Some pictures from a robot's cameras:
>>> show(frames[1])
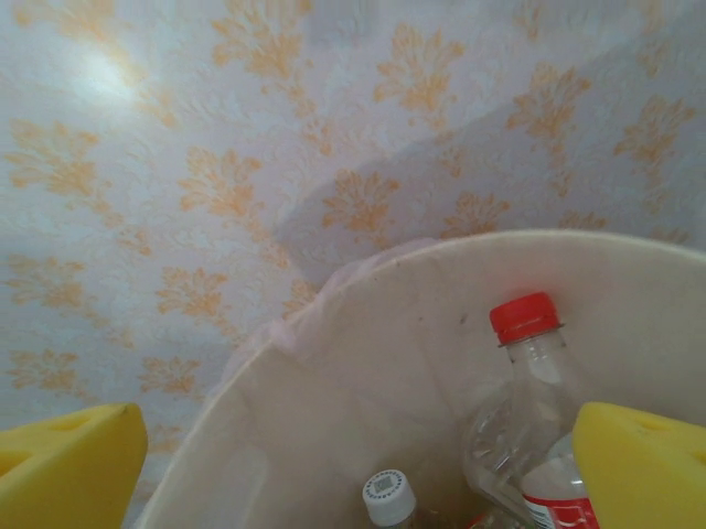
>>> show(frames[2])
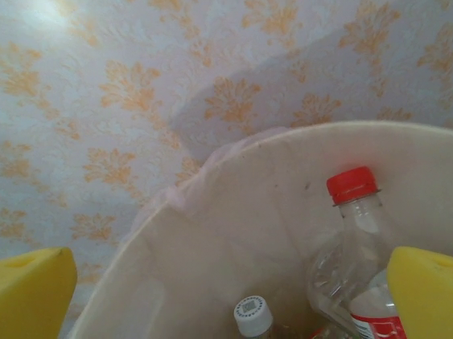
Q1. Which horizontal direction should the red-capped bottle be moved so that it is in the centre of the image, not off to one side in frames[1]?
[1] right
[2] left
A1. [2] left

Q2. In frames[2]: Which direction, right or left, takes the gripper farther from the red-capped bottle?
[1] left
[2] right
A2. [1] left

